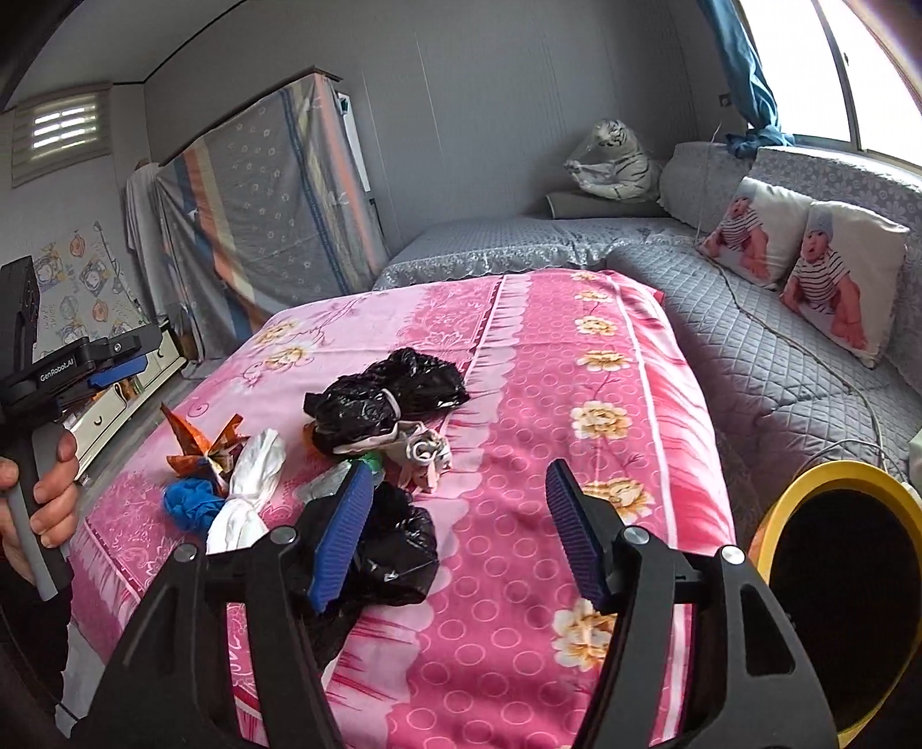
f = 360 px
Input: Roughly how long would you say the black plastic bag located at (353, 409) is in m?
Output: 0.130 m.
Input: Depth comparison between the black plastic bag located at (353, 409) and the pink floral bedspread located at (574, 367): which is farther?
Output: The pink floral bedspread.
